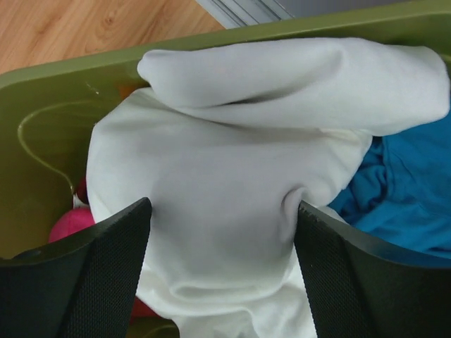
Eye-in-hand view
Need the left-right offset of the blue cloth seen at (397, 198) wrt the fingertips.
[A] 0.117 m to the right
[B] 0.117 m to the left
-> A
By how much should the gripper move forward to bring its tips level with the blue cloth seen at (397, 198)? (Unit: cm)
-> 1.9 cm
